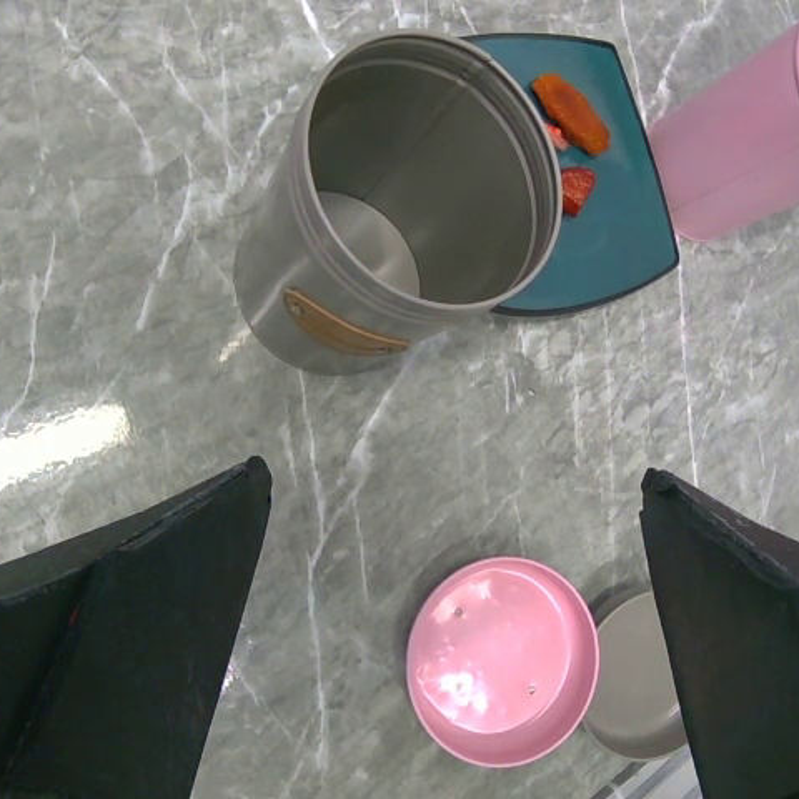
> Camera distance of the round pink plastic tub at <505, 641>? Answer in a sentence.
The round pink plastic tub at <505, 641> sits about 386 millimetres away.
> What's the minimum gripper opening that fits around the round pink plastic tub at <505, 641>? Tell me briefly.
Probably around 111 millimetres.
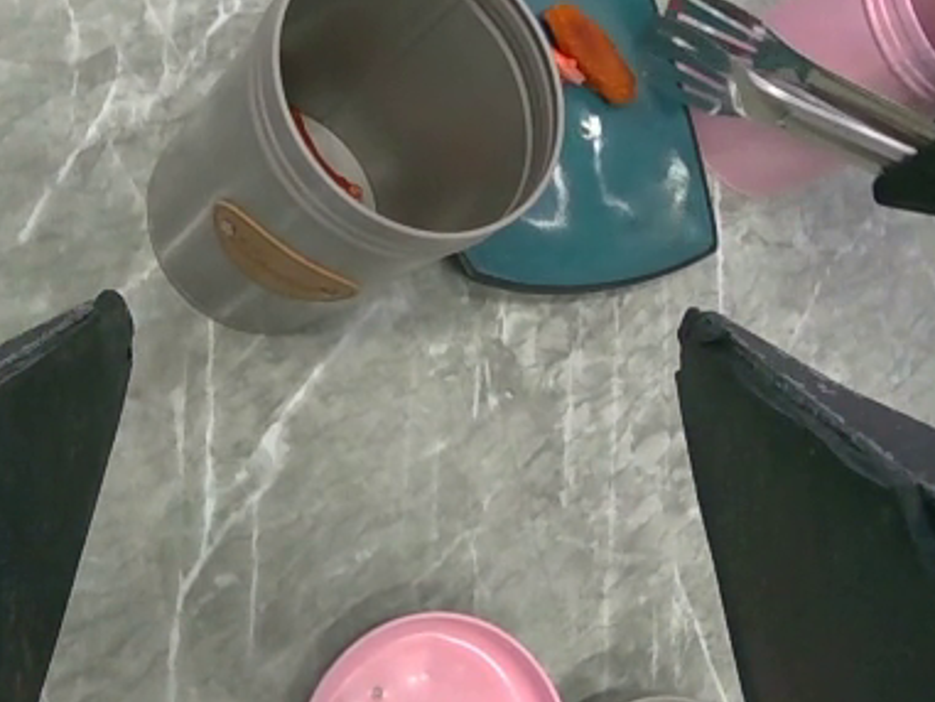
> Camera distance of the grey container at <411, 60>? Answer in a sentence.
The grey container at <411, 60> sits about 378 millimetres away.
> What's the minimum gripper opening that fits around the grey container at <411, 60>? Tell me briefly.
Probably around 90 millimetres.
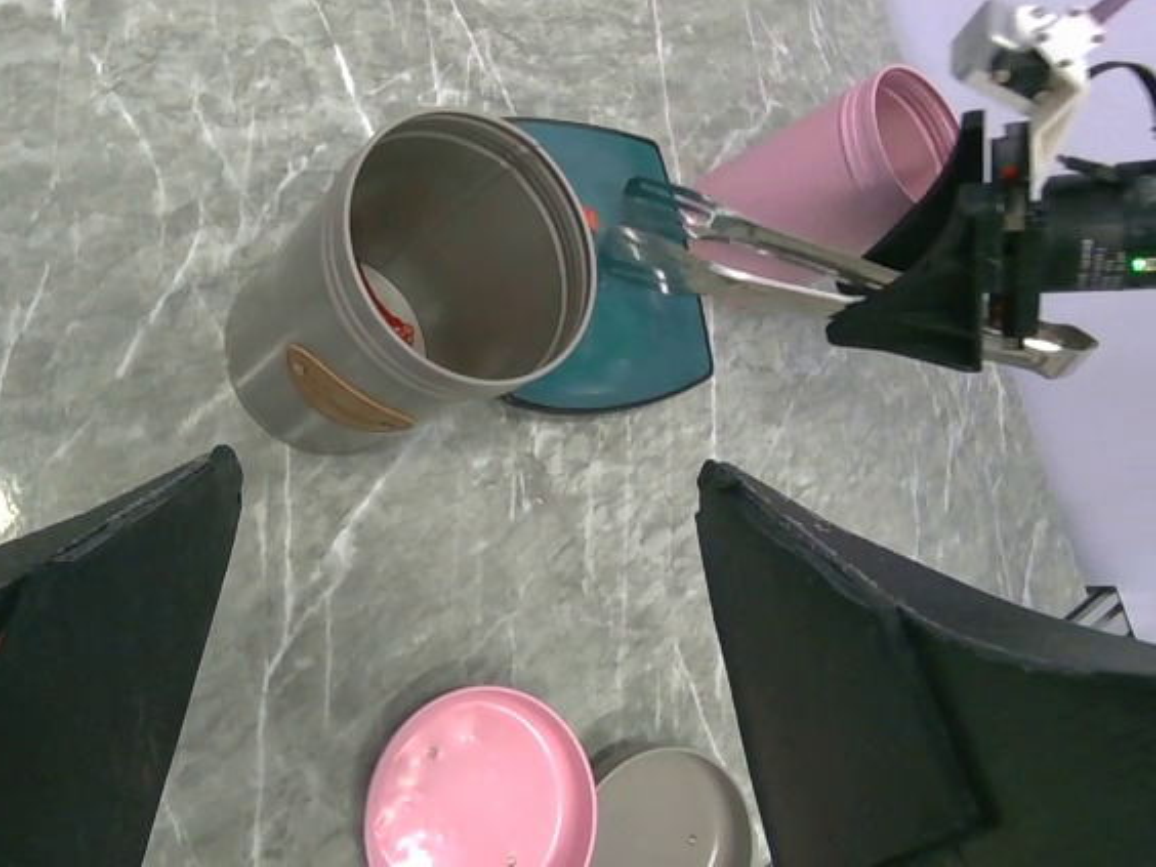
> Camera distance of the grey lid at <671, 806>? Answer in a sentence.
The grey lid at <671, 806> sits about 442 millimetres away.
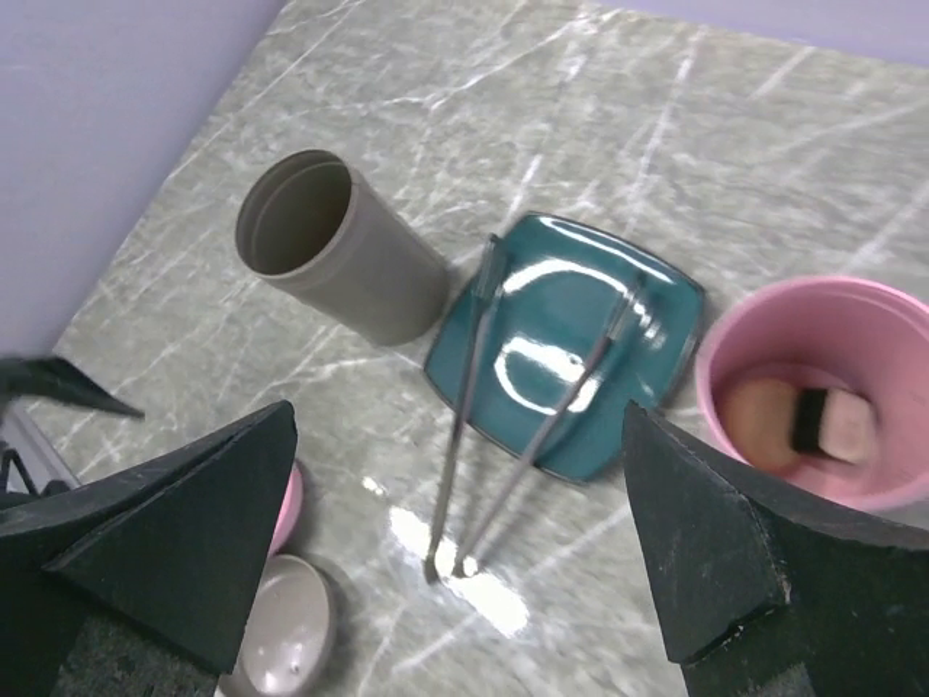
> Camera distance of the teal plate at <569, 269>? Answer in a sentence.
The teal plate at <569, 269> sits about 463 millimetres away.
